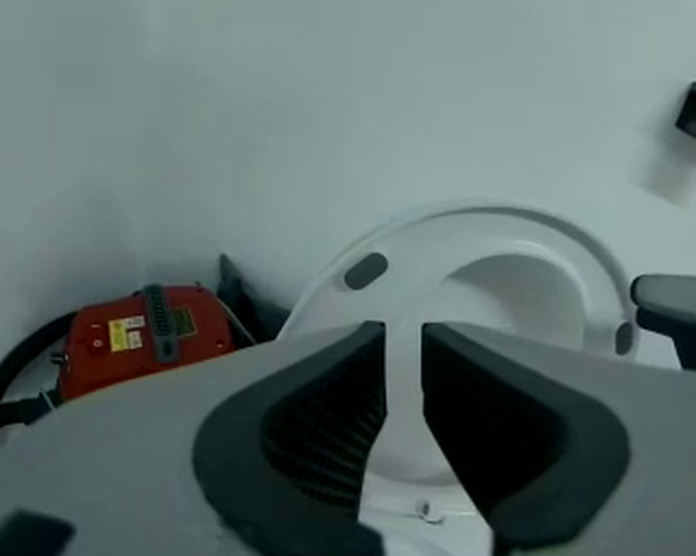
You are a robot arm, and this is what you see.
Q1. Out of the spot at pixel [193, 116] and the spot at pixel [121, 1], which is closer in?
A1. spot at pixel [121, 1]

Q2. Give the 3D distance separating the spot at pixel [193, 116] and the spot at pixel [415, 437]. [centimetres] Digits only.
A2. 67.4

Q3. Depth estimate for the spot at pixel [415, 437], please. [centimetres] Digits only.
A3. 36.6

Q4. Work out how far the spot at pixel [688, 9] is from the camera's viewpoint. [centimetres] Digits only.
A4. 26.5

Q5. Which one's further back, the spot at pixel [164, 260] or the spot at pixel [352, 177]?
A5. spot at pixel [164, 260]

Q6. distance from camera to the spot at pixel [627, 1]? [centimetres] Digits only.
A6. 30.0

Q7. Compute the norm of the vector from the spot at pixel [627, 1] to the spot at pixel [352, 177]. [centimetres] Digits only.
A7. 61.8

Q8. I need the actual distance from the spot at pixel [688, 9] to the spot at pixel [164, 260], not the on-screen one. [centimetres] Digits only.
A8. 130.8

